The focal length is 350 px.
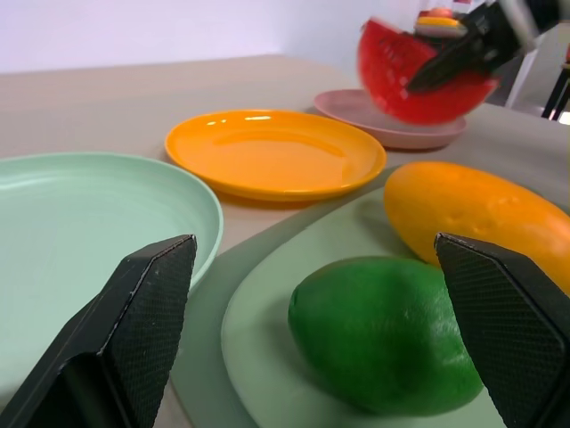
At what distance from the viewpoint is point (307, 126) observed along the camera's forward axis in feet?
1.30

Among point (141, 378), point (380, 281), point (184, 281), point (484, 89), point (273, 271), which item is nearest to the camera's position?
point (141, 378)

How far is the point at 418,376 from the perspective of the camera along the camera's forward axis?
0.11 meters

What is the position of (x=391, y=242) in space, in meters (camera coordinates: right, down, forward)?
(0.069, 0.018, 0.229)

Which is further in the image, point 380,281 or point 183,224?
point 183,224

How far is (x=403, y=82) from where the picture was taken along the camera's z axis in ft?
1.13

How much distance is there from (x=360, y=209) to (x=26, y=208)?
233 millimetres

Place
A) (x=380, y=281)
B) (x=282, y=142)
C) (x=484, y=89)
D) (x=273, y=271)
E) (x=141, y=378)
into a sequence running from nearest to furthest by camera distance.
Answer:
(x=141, y=378), (x=380, y=281), (x=273, y=271), (x=484, y=89), (x=282, y=142)

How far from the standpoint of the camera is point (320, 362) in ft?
0.40

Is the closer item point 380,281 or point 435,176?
point 380,281

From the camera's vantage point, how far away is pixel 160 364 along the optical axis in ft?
0.25

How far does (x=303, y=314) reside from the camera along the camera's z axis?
0.409 feet

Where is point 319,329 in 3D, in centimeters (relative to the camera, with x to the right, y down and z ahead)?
(1.2, 3.9, 12.0)

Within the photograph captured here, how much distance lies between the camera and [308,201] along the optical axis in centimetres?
26.2

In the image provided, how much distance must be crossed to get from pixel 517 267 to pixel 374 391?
64 millimetres

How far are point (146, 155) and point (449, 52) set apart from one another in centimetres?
28.7

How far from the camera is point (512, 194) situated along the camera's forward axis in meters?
0.18

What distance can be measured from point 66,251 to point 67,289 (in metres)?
0.03

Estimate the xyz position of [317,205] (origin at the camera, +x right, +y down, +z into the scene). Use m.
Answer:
(0.024, -0.008, 0.266)

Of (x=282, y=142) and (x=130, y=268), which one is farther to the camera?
(x=282, y=142)

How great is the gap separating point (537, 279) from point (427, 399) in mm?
60

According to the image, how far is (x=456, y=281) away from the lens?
0.298 feet

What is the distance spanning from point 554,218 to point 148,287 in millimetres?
183
